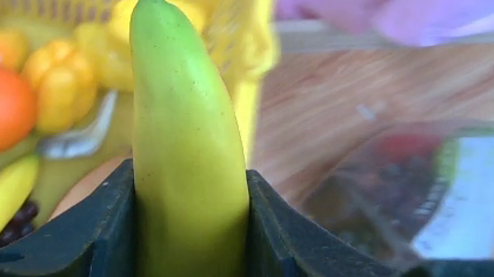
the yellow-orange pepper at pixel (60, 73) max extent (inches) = 3.1
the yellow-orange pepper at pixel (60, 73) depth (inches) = 16.1
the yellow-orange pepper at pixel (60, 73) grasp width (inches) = 2.2
